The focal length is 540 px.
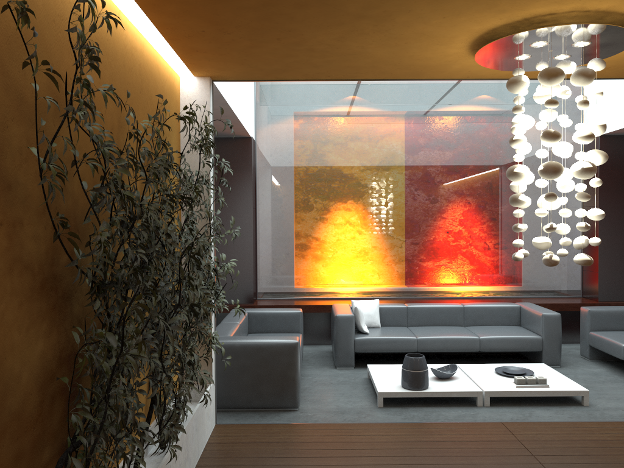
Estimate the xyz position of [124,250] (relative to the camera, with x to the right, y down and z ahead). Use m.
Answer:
(-0.91, 0.08, 2.62)

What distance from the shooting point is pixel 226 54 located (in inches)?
156

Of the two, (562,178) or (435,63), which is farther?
(435,63)

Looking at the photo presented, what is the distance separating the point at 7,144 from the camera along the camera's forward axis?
1952mm

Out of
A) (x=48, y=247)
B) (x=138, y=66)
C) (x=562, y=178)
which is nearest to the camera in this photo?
(x=48, y=247)

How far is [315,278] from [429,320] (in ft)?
6.27

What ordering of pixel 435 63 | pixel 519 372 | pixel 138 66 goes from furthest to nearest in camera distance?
1. pixel 519 372
2. pixel 435 63
3. pixel 138 66

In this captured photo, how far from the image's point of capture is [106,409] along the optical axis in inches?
70.9

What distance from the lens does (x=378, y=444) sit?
168 inches

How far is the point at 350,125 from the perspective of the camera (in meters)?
8.21

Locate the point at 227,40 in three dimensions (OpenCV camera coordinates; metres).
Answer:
(-0.57, -1.31, 3.66)

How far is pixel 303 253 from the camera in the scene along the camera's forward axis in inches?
325

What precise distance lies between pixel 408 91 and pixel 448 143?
1.00 metres

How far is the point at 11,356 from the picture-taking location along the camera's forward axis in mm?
1967

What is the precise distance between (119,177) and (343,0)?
1.71 m

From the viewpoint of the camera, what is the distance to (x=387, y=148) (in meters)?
8.22

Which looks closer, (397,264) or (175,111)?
(175,111)

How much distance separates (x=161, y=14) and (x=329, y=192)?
205 inches

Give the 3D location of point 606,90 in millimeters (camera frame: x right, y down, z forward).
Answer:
(4127, -2014, 7585)

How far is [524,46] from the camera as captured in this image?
3604 millimetres

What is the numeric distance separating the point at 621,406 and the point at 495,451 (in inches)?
72.9

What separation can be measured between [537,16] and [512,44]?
1.04 ft

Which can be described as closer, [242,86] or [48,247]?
[48,247]
